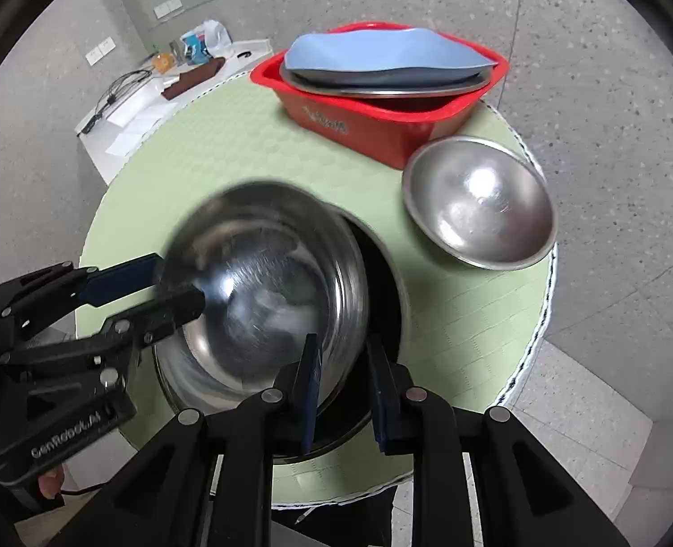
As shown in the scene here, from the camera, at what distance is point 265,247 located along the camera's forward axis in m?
0.145

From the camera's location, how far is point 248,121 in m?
0.294

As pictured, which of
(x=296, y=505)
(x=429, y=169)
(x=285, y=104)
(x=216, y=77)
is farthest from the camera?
(x=216, y=77)

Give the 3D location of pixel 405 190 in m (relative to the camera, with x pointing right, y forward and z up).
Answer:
(0.044, 0.168, 0.053)

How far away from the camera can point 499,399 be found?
0.466 ft

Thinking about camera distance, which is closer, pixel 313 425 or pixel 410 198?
pixel 313 425

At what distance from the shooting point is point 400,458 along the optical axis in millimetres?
139

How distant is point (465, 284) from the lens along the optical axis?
175 millimetres

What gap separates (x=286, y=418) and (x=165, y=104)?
86.9cm

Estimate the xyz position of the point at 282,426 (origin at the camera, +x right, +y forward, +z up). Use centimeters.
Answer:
(-1.5, 6.6, -4.2)

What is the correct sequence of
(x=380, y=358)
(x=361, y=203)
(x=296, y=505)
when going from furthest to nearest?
1. (x=361, y=203)
2. (x=296, y=505)
3. (x=380, y=358)

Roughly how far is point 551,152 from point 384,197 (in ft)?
1.533

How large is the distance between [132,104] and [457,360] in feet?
4.422

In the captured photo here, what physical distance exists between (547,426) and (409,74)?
128.0 cm

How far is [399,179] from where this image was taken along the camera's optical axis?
0.219 metres

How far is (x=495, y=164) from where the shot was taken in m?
0.176

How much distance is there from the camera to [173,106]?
1.785 ft

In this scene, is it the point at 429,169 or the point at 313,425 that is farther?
the point at 429,169

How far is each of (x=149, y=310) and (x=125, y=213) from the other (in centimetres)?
26.6

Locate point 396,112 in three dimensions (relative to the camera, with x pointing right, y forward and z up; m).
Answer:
(0.037, 0.149, 0.101)

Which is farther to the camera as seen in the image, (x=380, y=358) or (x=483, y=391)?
(x=483, y=391)

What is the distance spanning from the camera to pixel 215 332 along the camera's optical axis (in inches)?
5.47

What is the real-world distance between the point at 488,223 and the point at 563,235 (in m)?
0.565
